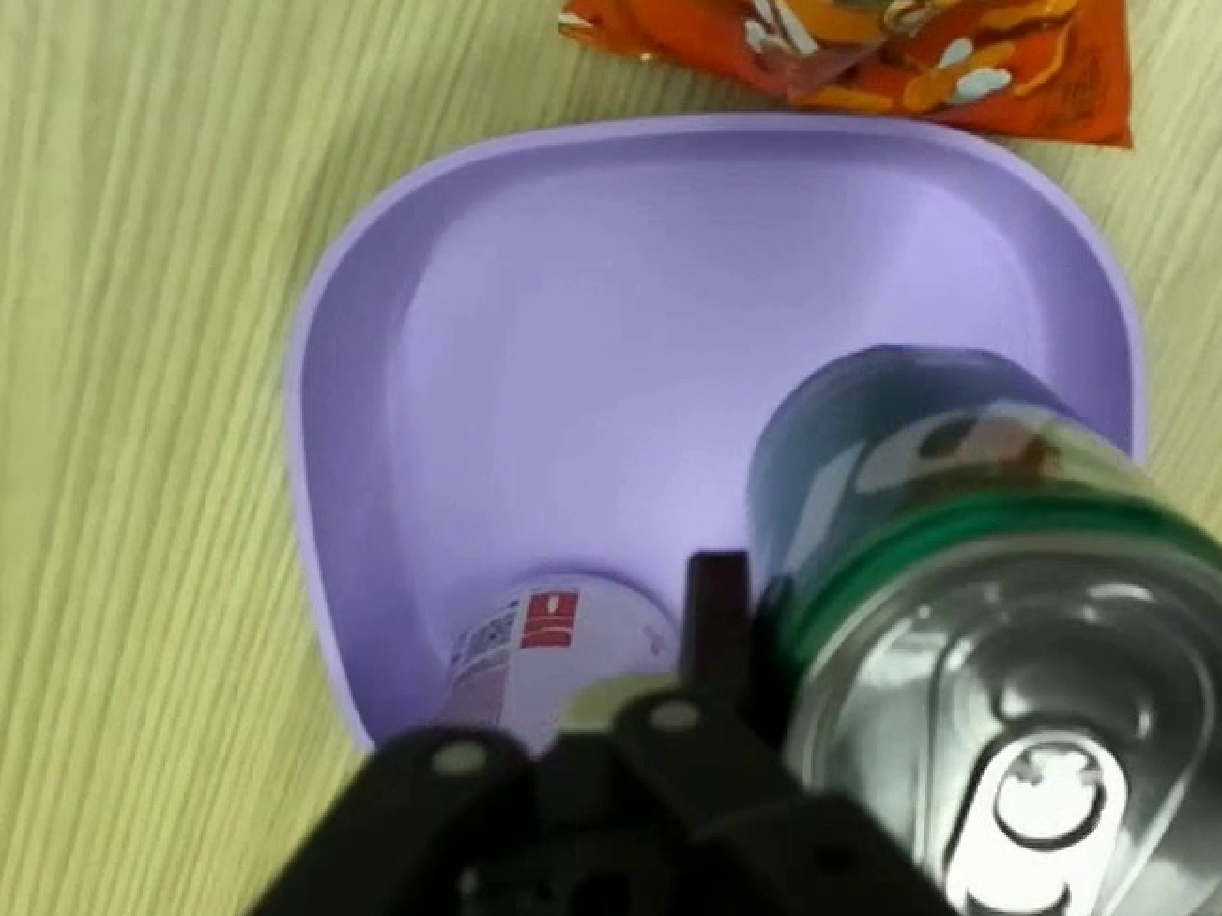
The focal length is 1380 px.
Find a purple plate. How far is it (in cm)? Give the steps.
Position in the image: (580, 301)
Edges: (293, 493), (1070, 203)
Apparent size = sqrt((1070 - 293)^2 + (493 - 203)^2) = 829 px
Real size: about 17.4 cm
Distance from the camera = focal length * real size / apparent size = 1380 * 17.4 / 829 = 29.0 cm
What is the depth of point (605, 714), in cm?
13.2
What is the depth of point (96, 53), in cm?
28.7
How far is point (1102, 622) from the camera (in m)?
0.137
